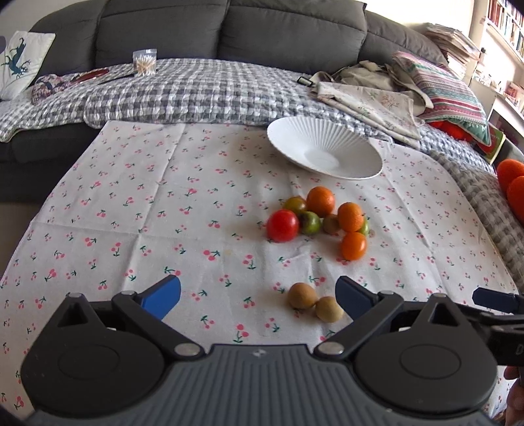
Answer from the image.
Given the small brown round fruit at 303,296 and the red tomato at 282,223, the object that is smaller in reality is the small brown round fruit.
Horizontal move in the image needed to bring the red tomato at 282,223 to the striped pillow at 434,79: right.
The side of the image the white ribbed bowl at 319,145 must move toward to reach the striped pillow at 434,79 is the right.
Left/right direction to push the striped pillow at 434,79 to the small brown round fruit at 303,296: left.
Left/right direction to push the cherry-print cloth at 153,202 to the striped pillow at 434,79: right.
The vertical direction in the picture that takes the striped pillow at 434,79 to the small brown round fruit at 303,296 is down.
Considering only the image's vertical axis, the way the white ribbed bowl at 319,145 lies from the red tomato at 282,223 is up.
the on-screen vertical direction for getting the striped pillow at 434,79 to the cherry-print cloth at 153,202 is down
